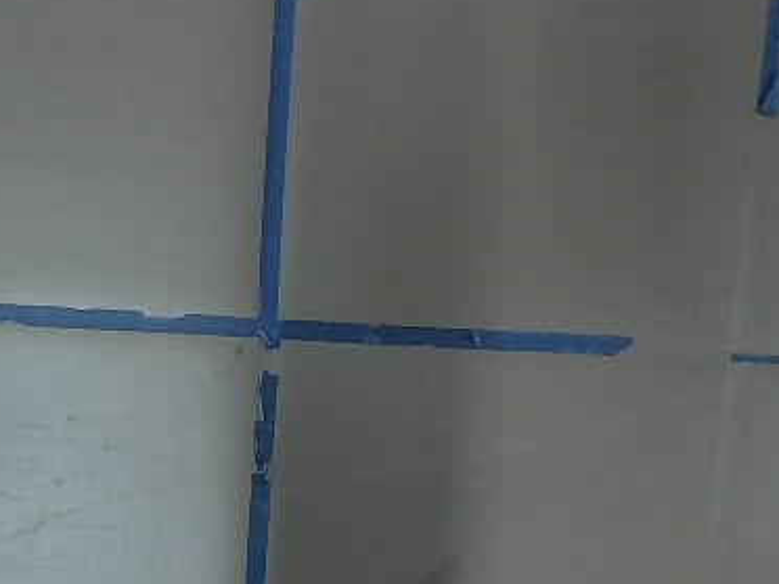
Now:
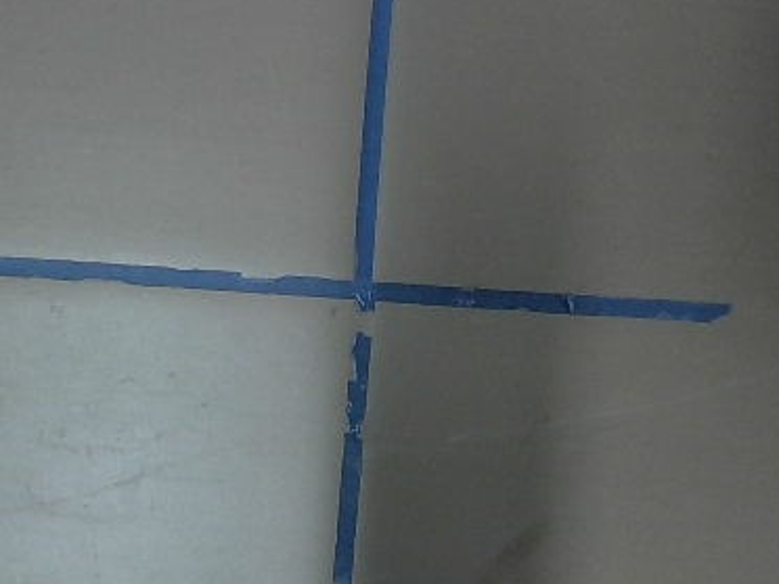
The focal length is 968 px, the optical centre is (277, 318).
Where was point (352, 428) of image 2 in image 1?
[260, 469]
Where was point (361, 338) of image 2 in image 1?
[267, 376]
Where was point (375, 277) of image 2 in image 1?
[281, 314]
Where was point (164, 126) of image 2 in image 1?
[60, 162]
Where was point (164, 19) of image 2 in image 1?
[58, 53]
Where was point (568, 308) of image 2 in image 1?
[474, 344]
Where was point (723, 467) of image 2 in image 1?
[628, 499]
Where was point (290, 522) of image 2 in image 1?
[197, 567]
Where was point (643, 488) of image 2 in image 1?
[551, 522]
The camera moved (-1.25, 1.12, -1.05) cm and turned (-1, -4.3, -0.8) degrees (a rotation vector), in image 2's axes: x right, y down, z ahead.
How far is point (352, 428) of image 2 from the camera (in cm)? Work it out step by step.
In image 1: (260, 469)
Lens distortion: small
Corrected for the turn = (260, 469) rotated by (1, 4.3, 0.8) degrees = (331, 452)
Disparity in y = 452 - 428 = 24 px
Pixels from centre = 452 - 318 = 134 px
Depth = (focal length * move down - pixels from centre * move ahead) / disparity = (968 * 1.12 - 134 * (-1.05)) / 24 = (1084.16 - (-140.7)) / 24 = 1224.86 / 24 = 51.0 cm
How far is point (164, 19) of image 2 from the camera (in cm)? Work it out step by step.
In image 1: (58, 53)
Lens distortion: small
Corrected for the turn = (58, 53) rotated by (1, 4.3, 0.8) degrees = (136, 36)
Disparity in x = 136 - 164 = -28 px
Pixels from centre = 136 - 277 = -141 px
Depth = (focal length * move right - pixels from centre * move ahead) / disparity = (968 * (-1.25) - (-141) * (-1.05)) / (-28) = (-1210 - 148.05) / (-28) = -1358.05 / (-28) = 48.5 cm
